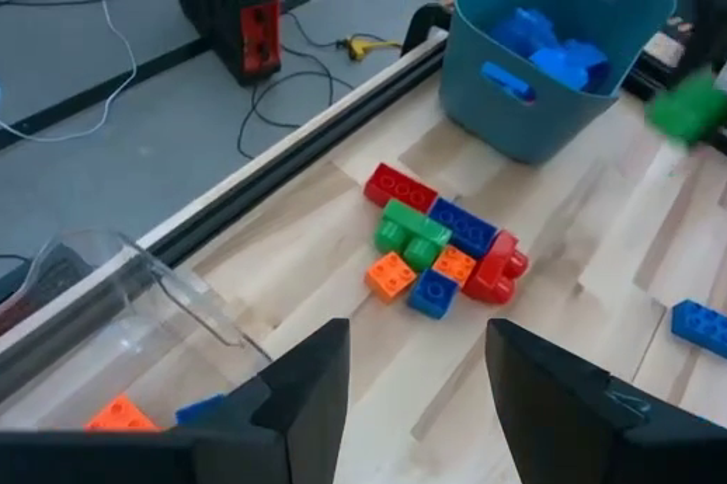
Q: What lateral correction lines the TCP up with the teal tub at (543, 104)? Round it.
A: right 14 centimeters
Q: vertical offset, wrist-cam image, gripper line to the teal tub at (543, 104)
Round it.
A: up 4 centimeters
